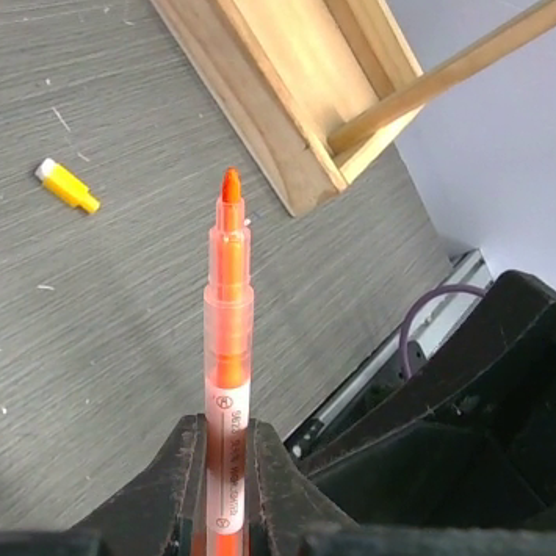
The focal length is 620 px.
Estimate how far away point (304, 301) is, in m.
0.505
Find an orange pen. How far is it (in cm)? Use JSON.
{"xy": [226, 293], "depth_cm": 12.1}
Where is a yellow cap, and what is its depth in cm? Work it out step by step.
Pixel: (57, 179)
Edges: (39, 166), (97, 209)
Apparent size = sqrt((97 - 39)^2 + (209 - 166)^2) = 72 px
Real size: about 4.1 cm
Distance from the camera = focal length * real size / apparent size = 620 * 4.1 / 72 = 35.3 cm
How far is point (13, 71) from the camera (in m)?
0.371
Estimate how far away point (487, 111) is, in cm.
63.7
